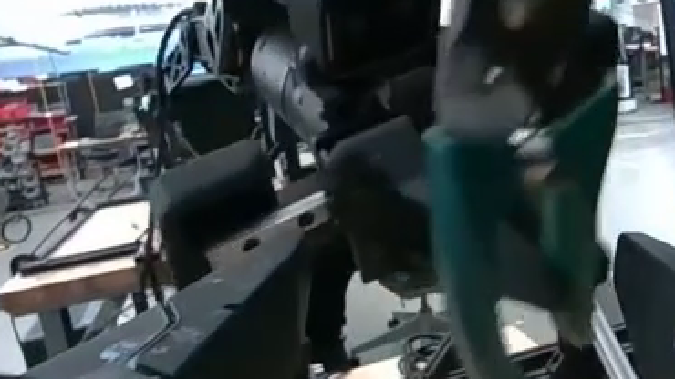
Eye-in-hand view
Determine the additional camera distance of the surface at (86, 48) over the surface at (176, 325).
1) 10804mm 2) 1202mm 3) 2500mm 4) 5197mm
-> 4) 5197mm
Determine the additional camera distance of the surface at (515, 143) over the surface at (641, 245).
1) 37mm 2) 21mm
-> 2) 21mm
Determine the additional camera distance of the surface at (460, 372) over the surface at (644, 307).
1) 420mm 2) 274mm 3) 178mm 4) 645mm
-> 4) 645mm
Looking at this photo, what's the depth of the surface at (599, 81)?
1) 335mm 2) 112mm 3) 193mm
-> 2) 112mm
